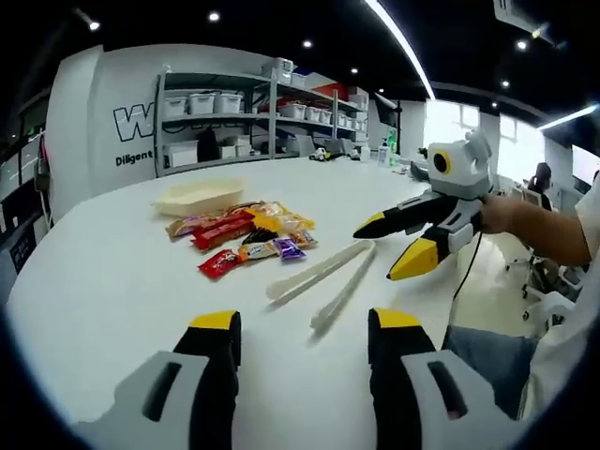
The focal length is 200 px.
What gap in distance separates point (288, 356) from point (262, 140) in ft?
10.444

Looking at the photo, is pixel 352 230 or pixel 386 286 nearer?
pixel 386 286

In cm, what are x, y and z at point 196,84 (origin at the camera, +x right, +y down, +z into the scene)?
(-141.9, -183.7, 183.1)

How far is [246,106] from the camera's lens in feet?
8.542

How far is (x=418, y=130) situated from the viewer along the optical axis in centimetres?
411.1

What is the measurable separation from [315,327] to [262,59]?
375.8 centimetres

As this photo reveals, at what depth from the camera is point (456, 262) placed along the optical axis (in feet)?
0.653

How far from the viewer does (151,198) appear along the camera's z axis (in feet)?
1.519

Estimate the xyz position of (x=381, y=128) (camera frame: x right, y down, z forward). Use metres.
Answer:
(2.051, -2.551, 4.571)

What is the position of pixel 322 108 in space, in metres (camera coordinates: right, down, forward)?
(0.351, -2.299, 3.434)

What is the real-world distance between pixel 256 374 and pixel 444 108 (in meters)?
5.778

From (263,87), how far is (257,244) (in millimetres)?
3136

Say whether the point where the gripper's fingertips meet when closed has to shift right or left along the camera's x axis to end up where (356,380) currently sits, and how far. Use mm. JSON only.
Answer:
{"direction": "right", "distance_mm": 34}

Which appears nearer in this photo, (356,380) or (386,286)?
(356,380)

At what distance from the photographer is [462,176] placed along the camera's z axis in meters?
0.157

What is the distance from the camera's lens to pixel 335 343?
0.117m

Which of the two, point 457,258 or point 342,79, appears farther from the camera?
point 342,79

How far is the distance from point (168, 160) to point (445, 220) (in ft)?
8.008

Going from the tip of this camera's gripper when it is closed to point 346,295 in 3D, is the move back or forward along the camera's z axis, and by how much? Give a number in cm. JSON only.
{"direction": "forward", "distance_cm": 3.9}

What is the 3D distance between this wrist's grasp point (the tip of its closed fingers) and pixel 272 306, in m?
0.038

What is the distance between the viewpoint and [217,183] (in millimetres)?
465

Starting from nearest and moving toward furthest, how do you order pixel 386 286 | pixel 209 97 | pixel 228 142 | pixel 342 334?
pixel 342 334 → pixel 386 286 → pixel 209 97 → pixel 228 142

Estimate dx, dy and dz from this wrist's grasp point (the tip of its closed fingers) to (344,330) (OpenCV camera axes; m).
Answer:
(0.032, 0.027, 0.004)

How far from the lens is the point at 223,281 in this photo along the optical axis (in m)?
0.173

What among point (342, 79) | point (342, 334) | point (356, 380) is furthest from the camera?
point (342, 79)

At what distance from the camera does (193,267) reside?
0.620 ft

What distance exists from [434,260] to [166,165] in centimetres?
248.0
